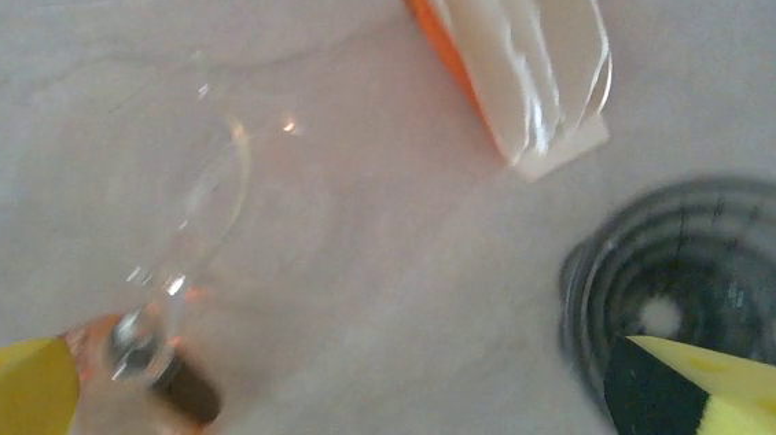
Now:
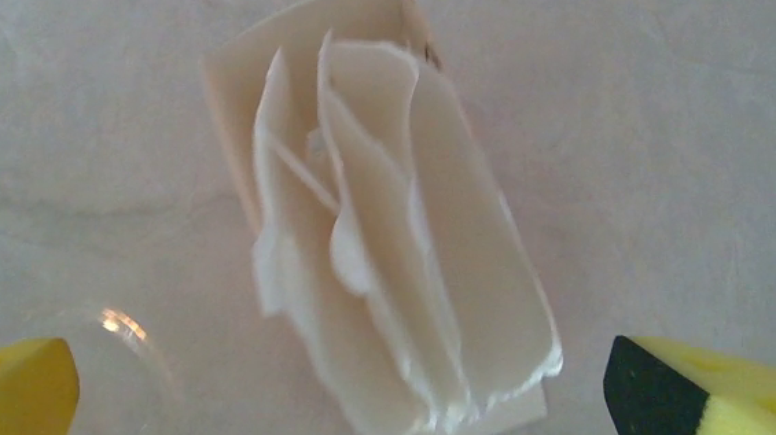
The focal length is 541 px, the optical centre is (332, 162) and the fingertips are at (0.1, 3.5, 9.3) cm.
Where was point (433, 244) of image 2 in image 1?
out of view
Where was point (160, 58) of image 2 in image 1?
out of view
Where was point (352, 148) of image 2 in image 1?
out of view
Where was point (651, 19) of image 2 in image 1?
out of view
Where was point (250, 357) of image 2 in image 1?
[387, 139]
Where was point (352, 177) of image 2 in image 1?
out of view
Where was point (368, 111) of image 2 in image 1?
out of view
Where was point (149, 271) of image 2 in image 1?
[306, 96]
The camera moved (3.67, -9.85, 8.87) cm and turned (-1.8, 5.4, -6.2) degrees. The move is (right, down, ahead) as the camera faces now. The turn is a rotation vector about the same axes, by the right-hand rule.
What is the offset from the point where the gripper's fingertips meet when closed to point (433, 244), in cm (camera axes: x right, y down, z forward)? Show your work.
In image 1: out of view, so can't triangulate
Depth ≈ 11.5 cm
Right of the camera = (x - centre x) × depth / focal length = (433 - 332) × 11.5 / 541 = 2.1 cm
Down from the camera = (y - centre y) × depth / focal length = (244 - 162) × 11.5 / 541 = 1.7 cm
From the fingertips = (right, down, depth) - fingertips = (2.1, 1.7, 11.5) - (0.1, 3.5, 9.3) = (2.0, -1.8, 2.2) cm
Between the fingers? no
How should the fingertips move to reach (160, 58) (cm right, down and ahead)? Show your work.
In image 1: out of view, so can't triangulate
Depth ≈ 24.6 cm
Right of the camera = (x - centre x) × depth / focal length = (160 - 332) × 24.6 / 541 = -7.8 cm
Down from the camera = (y - centre y) × depth / focal length = (58 - 162) × 24.6 / 541 = -4.7 cm
From the fingertips = (right, down, depth) - fingertips = (-7.8, -4.7, 24.6) - (0.1, 3.5, 9.3) = (-7.9, -8.2, 15.3) cm
Between the fingers? no
